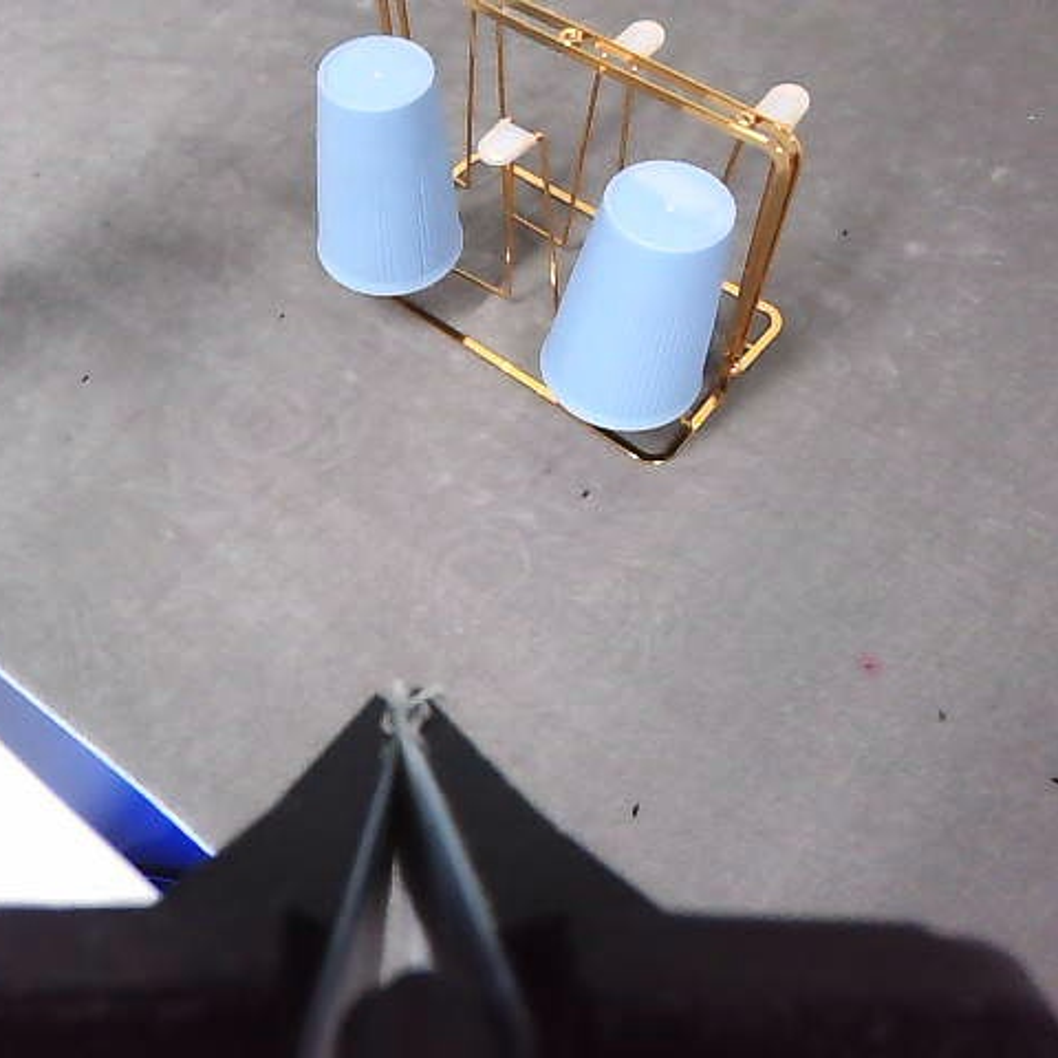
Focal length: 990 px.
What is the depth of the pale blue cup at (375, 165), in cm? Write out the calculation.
Actual size: about 6.5 cm
Edges: (318, 165), (448, 165)
Apparent size = 448 - 318 = 130 px
Distance = focal length * actual size / apparent size = 990 * 6.5 / 130 = 49.5 cm
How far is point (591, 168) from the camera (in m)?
0.63
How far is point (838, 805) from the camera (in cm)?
44.3
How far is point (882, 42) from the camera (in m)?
0.66
